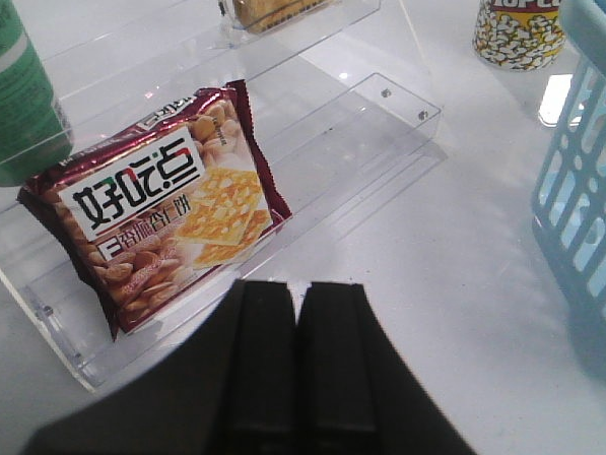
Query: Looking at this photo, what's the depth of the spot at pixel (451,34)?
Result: 0.563 meters
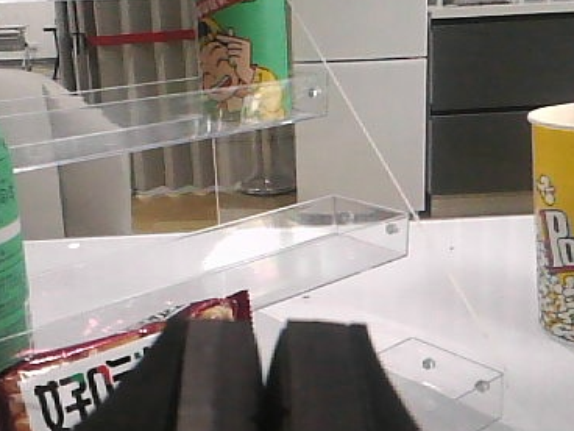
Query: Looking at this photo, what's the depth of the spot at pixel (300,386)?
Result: 0.095 meters
